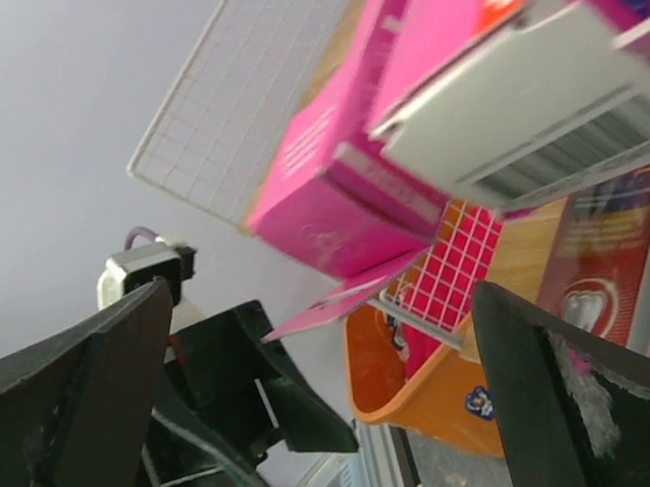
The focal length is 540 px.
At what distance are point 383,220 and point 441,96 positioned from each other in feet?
0.138

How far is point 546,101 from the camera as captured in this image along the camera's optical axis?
66 mm

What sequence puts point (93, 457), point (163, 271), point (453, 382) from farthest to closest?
point (453, 382) → point (163, 271) → point (93, 457)

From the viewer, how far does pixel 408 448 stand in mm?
759

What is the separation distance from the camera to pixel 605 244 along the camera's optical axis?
0.235 meters

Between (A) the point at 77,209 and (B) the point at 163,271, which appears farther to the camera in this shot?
(A) the point at 77,209

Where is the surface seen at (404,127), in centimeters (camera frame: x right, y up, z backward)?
(1.2, 1.7, -7.8)

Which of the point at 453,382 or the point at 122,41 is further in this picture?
the point at 122,41

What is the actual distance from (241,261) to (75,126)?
0.269m

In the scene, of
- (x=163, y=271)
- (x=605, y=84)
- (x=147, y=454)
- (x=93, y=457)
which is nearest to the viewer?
(x=605, y=84)

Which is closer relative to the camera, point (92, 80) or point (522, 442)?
point (522, 442)

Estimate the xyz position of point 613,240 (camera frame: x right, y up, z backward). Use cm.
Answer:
(12.7, 0.2, -23.3)

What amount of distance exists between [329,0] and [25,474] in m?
0.322

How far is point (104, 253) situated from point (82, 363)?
666 millimetres

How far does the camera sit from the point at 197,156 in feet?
0.978

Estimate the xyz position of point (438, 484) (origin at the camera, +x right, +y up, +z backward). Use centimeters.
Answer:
(14.1, -29.9, -67.3)

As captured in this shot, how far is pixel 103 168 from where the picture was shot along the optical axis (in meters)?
0.658

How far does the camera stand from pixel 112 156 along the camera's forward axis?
0.652m

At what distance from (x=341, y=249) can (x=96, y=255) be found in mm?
665

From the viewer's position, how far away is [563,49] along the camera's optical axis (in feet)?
0.196

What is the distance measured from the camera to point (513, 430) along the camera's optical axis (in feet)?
0.393

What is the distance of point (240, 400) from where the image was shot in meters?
0.347
